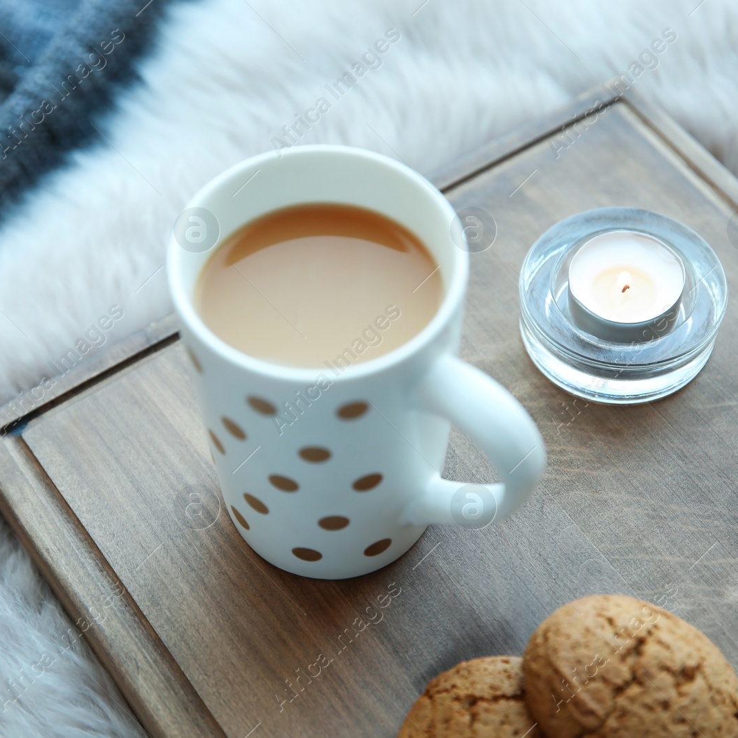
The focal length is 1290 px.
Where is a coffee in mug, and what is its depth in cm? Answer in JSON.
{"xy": [318, 284], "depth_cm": 38.7}
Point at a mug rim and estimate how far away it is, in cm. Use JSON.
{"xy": [310, 372], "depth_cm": 33.1}
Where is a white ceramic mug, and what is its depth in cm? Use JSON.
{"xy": [353, 411], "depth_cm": 34.0}
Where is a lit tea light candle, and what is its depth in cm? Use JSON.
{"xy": [626, 287], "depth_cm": 46.3}
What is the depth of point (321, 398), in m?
0.333
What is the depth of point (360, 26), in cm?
61.8
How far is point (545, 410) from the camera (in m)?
0.458
